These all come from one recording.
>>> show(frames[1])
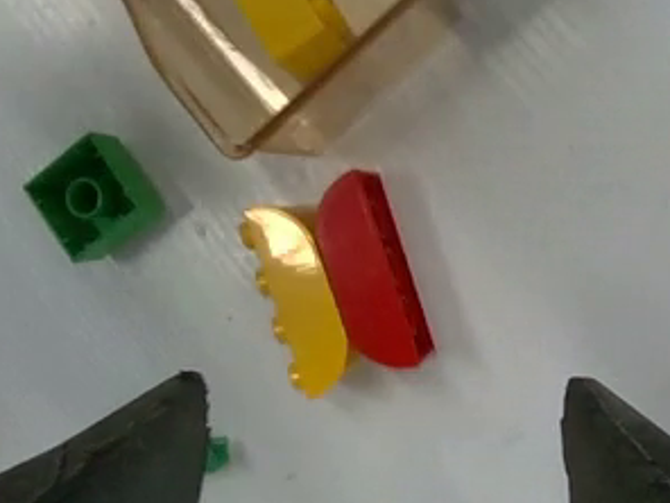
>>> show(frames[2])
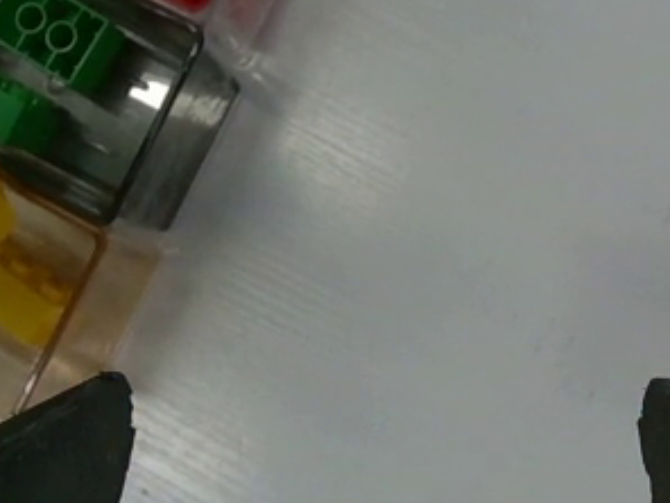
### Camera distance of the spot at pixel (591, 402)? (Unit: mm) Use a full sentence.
The distance from the camera to the spot at pixel (591, 402) is 354 mm.

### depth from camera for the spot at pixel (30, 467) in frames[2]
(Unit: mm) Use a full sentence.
The distance between the lens and the spot at pixel (30, 467) in frames[2] is 116 mm.

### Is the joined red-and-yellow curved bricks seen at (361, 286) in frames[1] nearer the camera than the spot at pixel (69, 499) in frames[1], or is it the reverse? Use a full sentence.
Of the joined red-and-yellow curved bricks seen at (361, 286) in frames[1] and the spot at pixel (69, 499) in frames[1], nearest the camera position is the spot at pixel (69, 499) in frames[1].

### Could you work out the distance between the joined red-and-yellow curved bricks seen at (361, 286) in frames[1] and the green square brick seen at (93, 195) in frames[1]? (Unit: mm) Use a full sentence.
The estimated distance from the green square brick seen at (93, 195) in frames[1] to the joined red-and-yellow curved bricks seen at (361, 286) in frames[1] is 104 mm.

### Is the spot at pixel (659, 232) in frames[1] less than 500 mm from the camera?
yes

